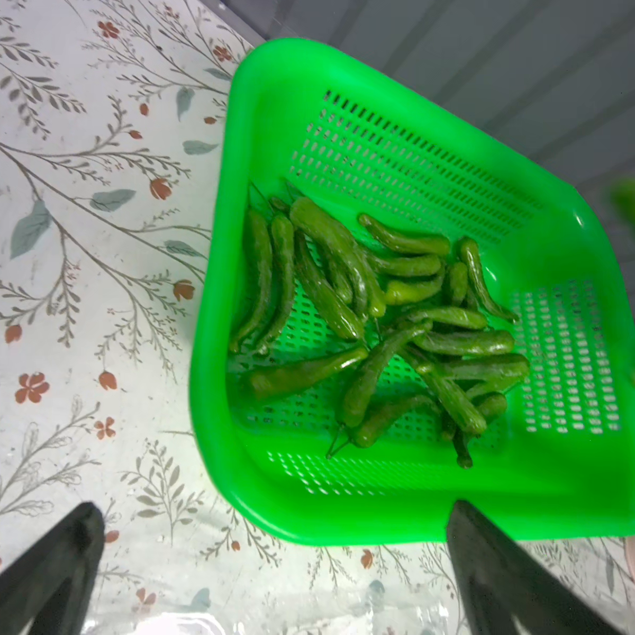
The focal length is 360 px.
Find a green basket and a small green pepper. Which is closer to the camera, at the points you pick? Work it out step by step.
Green basket: pixel (326, 126), depth: about 25.9 cm
Small green pepper: pixel (404, 243), depth: about 32.4 cm
Compare the depths: 25.9 < 32.4
Closer: green basket
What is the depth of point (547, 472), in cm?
31.2
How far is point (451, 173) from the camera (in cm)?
29.6
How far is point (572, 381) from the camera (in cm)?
32.4
